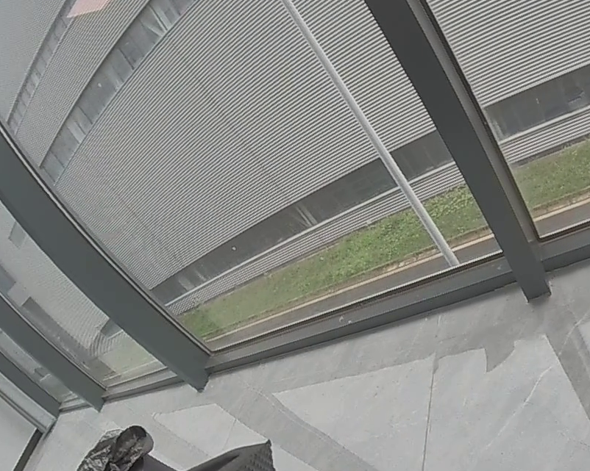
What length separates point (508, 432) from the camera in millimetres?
599

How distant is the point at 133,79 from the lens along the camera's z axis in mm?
1046

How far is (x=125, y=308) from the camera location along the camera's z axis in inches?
63.31

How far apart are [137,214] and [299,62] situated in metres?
0.823

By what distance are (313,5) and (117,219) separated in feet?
3.412

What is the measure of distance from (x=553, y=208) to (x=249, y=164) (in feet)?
2.660

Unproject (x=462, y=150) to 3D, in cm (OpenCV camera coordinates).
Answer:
(31.0, -16.8, 67.1)

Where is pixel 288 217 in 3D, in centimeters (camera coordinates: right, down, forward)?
(-1.9, -5.0, 112.6)

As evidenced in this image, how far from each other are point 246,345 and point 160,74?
1.054m

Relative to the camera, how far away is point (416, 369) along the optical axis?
91.4cm

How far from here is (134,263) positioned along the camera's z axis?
5.135ft

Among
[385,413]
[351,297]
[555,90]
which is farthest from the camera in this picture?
[351,297]

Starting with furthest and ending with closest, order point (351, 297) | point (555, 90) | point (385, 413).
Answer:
1. point (351, 297)
2. point (385, 413)
3. point (555, 90)

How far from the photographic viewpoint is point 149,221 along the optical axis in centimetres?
137.2

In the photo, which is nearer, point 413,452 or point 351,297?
point 413,452

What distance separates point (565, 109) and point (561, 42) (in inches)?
5.86

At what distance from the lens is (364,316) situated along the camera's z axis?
3.849 feet

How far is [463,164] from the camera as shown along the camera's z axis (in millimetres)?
687

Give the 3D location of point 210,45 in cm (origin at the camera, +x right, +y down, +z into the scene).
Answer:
(-22.4, -44.5, 90.2)

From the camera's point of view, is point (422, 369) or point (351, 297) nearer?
point (422, 369)

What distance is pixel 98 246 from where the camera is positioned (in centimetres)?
159.9

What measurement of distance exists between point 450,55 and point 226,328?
133.1 cm

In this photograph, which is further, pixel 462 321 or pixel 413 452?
pixel 462 321
